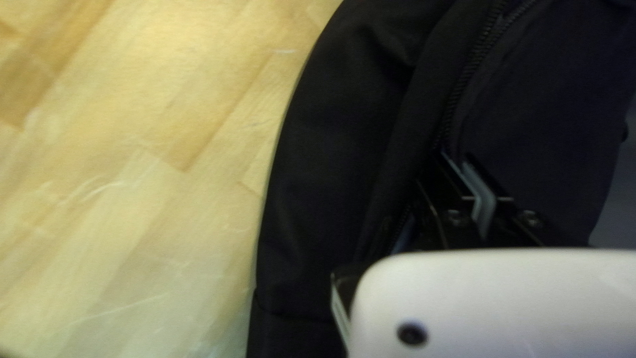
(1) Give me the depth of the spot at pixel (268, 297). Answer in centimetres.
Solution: about 21.6cm
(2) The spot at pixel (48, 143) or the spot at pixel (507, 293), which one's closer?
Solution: the spot at pixel (507, 293)
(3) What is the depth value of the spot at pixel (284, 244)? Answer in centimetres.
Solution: about 20.8cm
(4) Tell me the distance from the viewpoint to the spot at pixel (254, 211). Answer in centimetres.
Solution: about 22.1cm
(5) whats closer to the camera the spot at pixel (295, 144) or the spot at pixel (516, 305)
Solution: the spot at pixel (516, 305)
